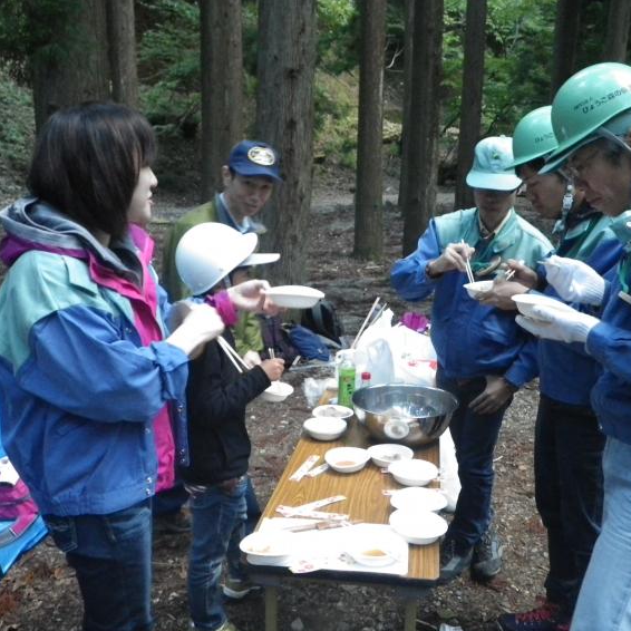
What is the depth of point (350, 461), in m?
2.742
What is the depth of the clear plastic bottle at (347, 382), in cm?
357.4
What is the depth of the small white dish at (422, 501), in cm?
245.9
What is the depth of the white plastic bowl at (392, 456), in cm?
278.1
